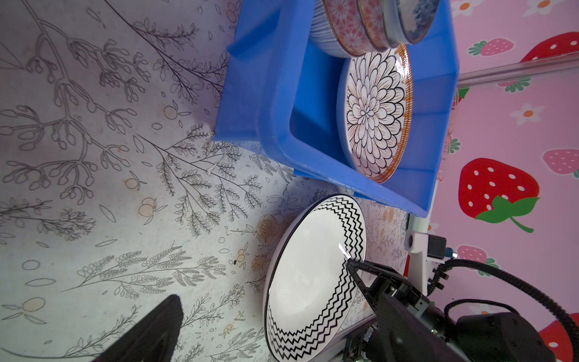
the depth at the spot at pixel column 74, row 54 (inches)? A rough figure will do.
5
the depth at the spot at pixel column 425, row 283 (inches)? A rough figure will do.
12
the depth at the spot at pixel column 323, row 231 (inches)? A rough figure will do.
12
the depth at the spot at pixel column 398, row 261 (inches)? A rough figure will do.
24
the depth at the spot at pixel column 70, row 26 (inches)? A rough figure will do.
4
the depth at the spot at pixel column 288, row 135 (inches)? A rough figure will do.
4
